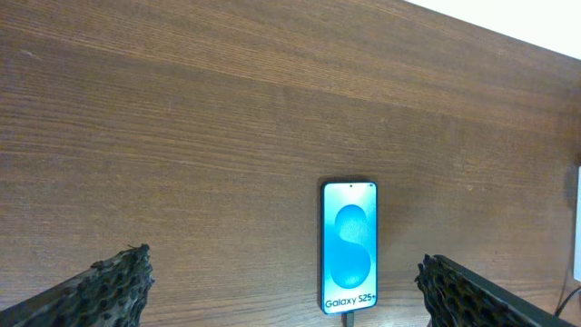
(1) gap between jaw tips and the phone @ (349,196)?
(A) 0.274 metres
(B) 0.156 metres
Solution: A
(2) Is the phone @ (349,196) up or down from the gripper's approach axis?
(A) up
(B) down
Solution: B
